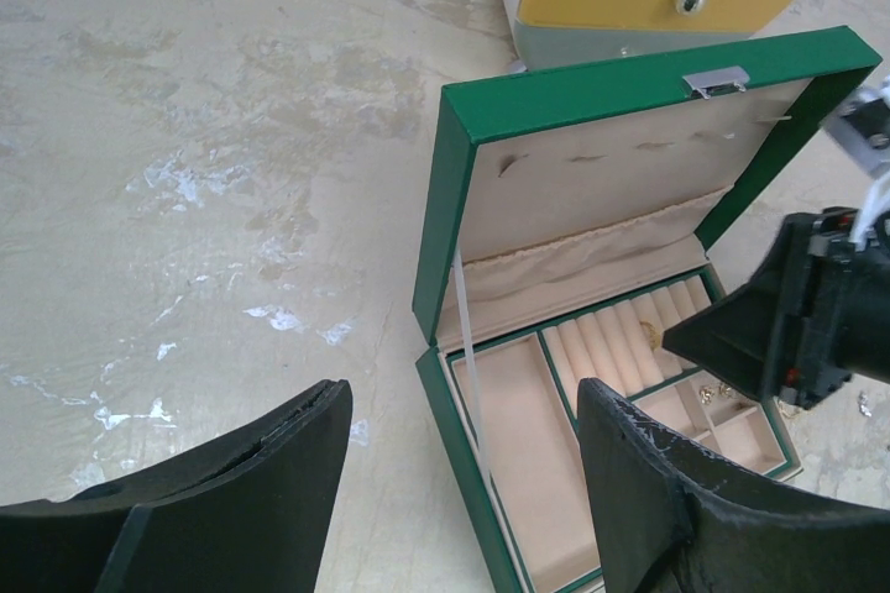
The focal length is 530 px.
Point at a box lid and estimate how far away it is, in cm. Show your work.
Location: (579, 147)
Edges: (425, 220), (879, 59)
Span in pixels = √((879 - 425)² + (220 - 59)²) = 482 px
True span ≈ 23.7 cm
Distance = focal length · true span / span in pixels = 530 · 23.7 / 482 = 26.1 cm
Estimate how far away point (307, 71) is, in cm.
41.5
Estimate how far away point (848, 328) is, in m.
0.248
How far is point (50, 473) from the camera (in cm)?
30.2
